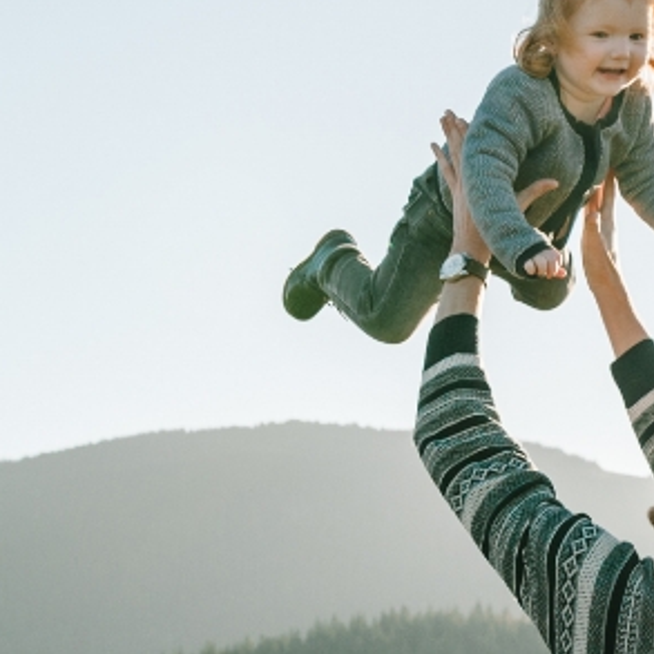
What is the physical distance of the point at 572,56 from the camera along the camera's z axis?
13.8ft

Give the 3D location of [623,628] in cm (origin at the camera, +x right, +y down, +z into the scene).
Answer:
(48, 49, 259)

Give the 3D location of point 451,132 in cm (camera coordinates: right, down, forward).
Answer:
(31, -48, 396)

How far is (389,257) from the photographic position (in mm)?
4552

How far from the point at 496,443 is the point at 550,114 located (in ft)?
5.35

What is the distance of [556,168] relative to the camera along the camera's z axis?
13.8 ft

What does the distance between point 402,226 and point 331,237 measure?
2.06 feet

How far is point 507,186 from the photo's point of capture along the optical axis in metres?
3.73

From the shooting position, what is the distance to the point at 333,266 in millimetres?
4921

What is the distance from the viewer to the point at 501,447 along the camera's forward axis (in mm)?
2729

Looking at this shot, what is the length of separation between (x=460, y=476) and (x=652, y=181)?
75.3 inches

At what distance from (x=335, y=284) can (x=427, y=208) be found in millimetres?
528

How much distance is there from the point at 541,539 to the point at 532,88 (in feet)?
6.03

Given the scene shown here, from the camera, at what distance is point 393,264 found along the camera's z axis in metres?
4.51

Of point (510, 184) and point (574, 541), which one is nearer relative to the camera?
point (574, 541)

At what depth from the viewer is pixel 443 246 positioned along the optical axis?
4.47 meters

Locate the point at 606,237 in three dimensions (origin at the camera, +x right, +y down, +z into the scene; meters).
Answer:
(0.75, -0.24, 4.24)

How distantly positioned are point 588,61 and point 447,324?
149 centimetres

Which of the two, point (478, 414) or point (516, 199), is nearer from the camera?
point (478, 414)

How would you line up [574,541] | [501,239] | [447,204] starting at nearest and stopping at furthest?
[574,541] → [501,239] → [447,204]

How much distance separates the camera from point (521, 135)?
4.01 metres

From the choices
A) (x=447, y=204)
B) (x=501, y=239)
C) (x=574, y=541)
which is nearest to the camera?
(x=574, y=541)

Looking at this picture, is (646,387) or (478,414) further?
(646,387)
